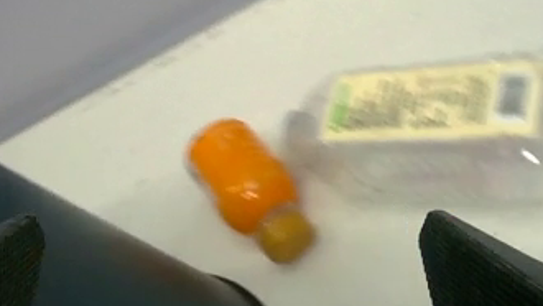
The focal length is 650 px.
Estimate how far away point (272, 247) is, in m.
0.47
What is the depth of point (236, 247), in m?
0.53
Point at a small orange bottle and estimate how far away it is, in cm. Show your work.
Pixel: (250, 186)
Opposite edges: (208, 128), (299, 255)
Size in the image = sqrt((299 - 208)**2 + (255 - 128)**2) = 156 px
Actual size ~ 12.2 cm
Depth = focal length * actual size / size in the image = 650 * 12.2 / 156 = 50.8 cm
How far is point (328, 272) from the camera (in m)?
0.47
